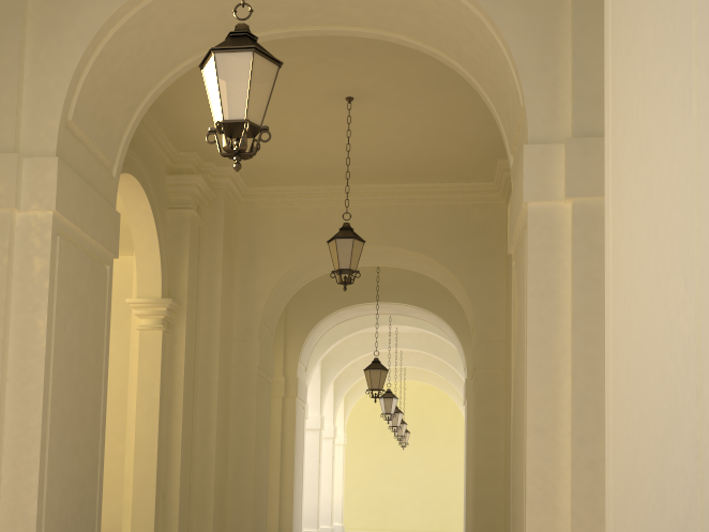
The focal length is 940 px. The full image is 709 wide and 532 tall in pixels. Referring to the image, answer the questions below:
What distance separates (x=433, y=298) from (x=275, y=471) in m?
4.97

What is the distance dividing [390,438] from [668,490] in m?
39.4

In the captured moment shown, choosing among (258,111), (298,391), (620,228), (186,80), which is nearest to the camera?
(620,228)

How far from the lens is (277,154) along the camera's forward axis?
1463cm

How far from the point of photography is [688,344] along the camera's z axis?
2441 mm

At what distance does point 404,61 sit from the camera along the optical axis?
38.3 ft

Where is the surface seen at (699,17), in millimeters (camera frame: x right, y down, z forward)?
(850, -602, 2501)

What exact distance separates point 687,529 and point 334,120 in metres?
11.4

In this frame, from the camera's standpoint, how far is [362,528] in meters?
40.4

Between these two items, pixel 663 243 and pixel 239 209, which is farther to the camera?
pixel 239 209

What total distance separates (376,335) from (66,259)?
22022 mm

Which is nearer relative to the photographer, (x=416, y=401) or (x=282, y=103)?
(x=282, y=103)

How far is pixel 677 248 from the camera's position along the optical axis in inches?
102

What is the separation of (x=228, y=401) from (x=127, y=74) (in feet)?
25.9

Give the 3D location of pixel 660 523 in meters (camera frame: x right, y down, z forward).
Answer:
(0.87, 0.73, 2.63)

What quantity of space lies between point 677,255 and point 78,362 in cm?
606

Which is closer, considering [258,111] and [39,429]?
[258,111]

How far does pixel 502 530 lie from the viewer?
14.5 m

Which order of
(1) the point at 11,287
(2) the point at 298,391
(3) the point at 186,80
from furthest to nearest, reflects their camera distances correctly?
(2) the point at 298,391, (3) the point at 186,80, (1) the point at 11,287

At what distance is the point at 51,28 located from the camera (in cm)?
769

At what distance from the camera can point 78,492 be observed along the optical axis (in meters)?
7.57

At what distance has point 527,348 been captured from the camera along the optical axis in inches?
265

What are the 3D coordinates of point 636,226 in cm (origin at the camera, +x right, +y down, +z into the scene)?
(91, -12, 314)
